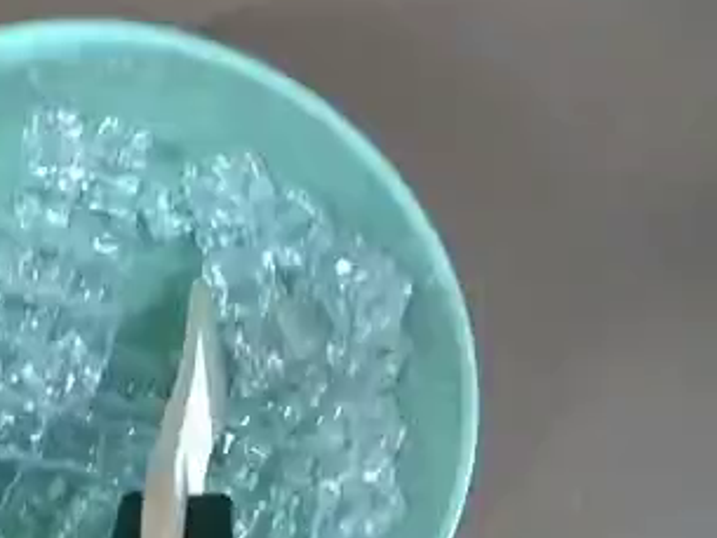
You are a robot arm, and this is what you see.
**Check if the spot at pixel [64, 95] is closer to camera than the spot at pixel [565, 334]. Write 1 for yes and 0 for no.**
1

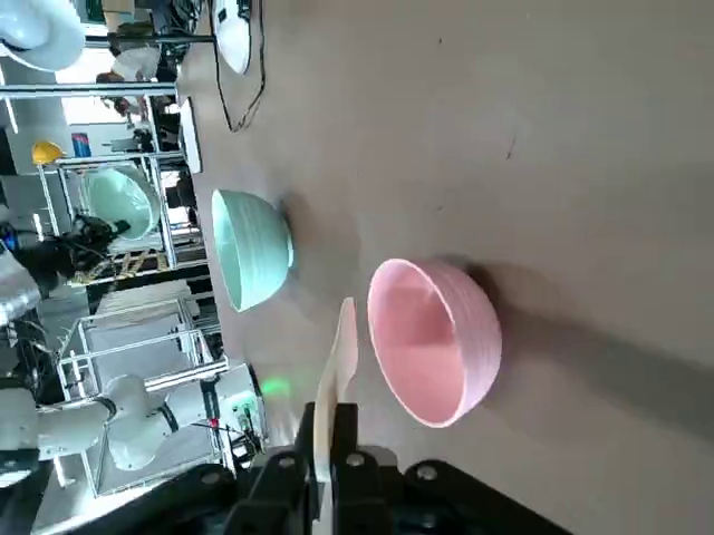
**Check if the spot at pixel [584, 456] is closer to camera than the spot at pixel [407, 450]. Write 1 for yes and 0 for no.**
1

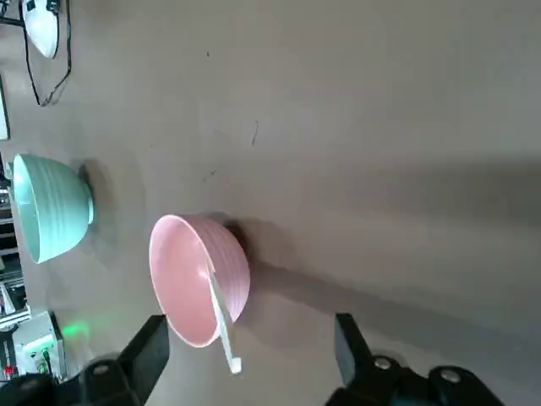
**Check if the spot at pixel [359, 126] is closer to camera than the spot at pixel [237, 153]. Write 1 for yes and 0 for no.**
1

